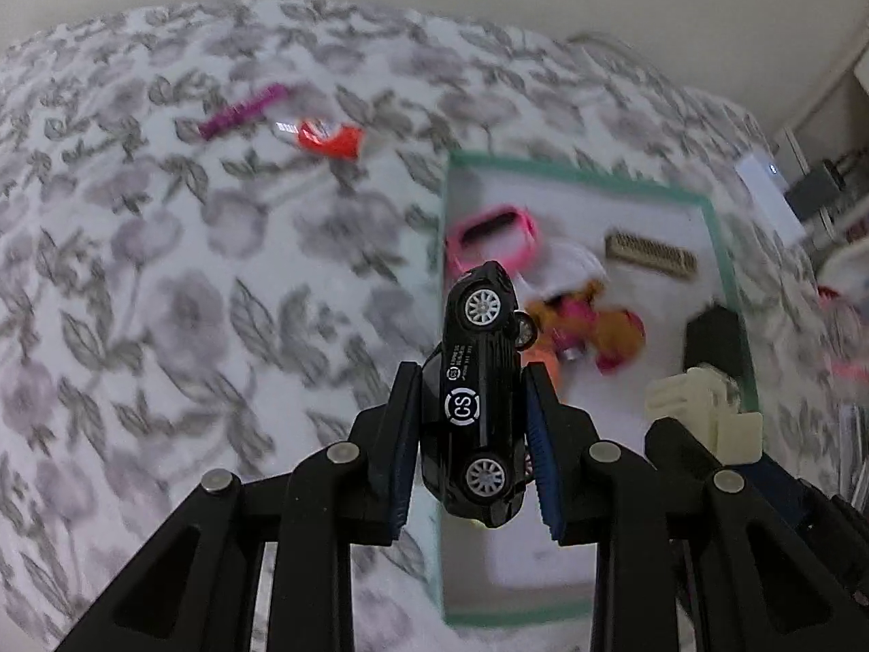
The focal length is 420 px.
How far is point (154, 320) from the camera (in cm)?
21.6
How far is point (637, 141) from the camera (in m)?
0.374
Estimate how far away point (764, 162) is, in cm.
37.4
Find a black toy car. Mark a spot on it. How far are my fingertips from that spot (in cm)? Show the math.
Where the fingertips would meet: pixel (466, 376), depth ~ 13.1 cm
Black toy car: pixel (475, 467), depth ~ 9.5 cm
Ahead = object depth - fingertip depth = 9.5 - 13.1 = -3.6 cm
Right of the fingertips ~ 0.2 cm
Down from the fingertips ~ 1.5 cm
Straight-line distance = sqrt(ahead**2 + right**2 + down**2) = sqrt((-3.6)**2 + 0.2**2 + 1.5**2) = 3.9 cm
